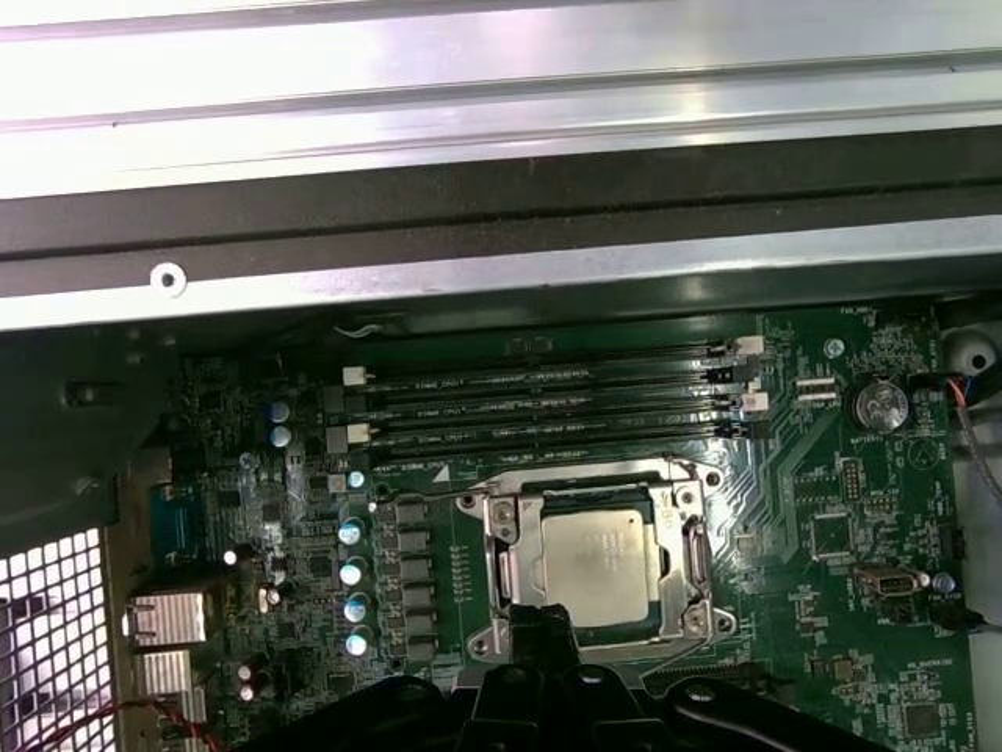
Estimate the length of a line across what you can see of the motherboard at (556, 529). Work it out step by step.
True size ≈ 30.3 cm
Opposite edges: (154, 529), (958, 529)
Apparent size = 958 - 154 = 804 px
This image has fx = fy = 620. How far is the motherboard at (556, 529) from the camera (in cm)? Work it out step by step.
Distance from the camera = focal length × true size / apparent size = 620 × 30.3 / 804 = 23.4 cm
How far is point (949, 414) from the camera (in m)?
0.241
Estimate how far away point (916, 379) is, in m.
0.238
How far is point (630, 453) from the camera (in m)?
0.236
